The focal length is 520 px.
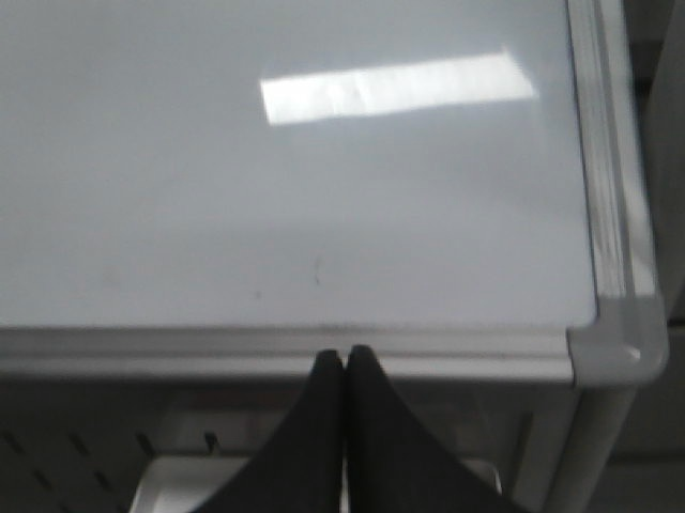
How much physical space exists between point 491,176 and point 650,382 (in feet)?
0.289

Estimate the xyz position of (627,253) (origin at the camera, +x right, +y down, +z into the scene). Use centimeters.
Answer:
(10.0, 0.3, 18.7)

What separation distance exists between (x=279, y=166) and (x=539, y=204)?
0.100 meters

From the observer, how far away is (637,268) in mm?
185

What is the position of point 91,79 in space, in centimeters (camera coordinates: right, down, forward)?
(-10.3, -6.7, 21.3)

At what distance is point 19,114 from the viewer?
21.1 cm

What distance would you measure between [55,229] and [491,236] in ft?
0.544

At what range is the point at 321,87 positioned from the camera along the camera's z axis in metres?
0.211

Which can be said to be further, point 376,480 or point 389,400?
point 389,400

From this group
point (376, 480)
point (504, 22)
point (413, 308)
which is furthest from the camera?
point (504, 22)

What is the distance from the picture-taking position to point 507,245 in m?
0.192

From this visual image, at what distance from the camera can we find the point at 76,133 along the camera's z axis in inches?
8.26

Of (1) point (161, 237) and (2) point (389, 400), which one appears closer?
(2) point (389, 400)

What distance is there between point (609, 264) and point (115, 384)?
0.181 m

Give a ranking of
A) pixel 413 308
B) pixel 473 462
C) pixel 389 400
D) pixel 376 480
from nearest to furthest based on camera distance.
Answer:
pixel 376 480 → pixel 389 400 → pixel 413 308 → pixel 473 462

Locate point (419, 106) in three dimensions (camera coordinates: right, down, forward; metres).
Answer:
(0.029, -0.055, 0.207)

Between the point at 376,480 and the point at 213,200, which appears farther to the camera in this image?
the point at 213,200

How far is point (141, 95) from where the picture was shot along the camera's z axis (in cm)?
21.3

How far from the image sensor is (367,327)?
187 millimetres

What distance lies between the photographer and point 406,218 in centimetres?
19.7

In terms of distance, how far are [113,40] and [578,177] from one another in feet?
0.627

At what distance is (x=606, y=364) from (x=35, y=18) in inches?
10.05

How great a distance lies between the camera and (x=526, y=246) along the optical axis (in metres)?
0.192
